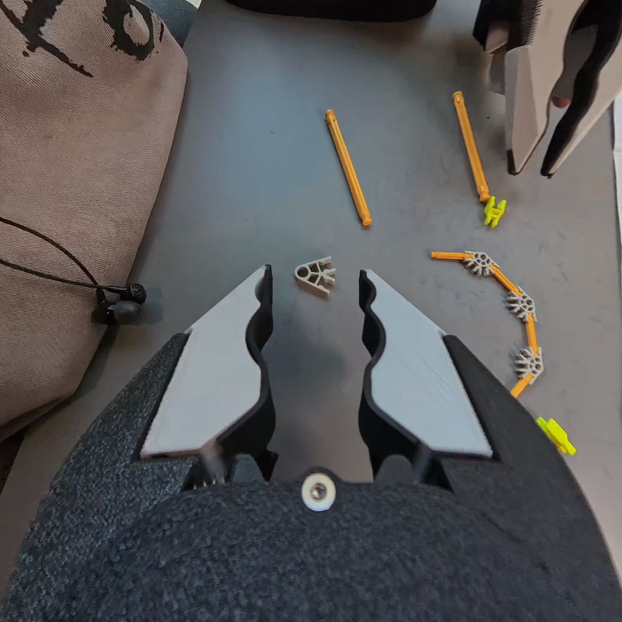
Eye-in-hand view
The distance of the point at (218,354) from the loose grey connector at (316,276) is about 0.097 meters.
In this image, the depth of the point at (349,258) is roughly 0.179 meters.
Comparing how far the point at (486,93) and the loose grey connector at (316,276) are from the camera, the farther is the point at (486,93).
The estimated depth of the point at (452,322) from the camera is 0.173 meters.
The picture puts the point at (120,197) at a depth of 0.159 meters.
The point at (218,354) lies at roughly 0.088 meters from the camera.
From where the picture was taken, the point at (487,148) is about 0.201 meters away.
